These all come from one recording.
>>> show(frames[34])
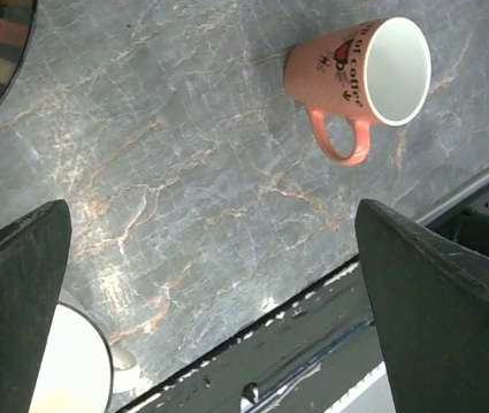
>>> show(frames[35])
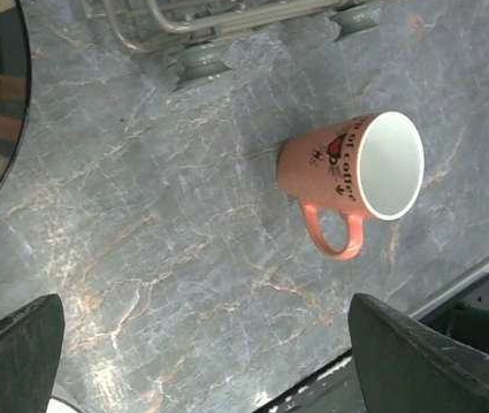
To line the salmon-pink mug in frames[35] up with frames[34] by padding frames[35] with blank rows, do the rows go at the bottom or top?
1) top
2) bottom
2
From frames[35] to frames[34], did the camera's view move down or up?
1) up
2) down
2
